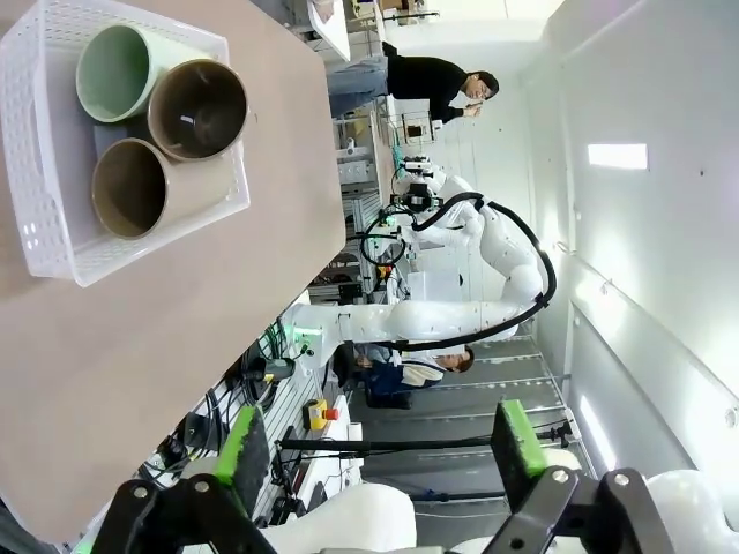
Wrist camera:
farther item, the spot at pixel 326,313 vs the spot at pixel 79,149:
spot at pixel 326,313
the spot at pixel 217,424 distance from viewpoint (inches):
27
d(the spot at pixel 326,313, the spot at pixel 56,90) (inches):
37
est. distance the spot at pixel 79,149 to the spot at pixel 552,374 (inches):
160
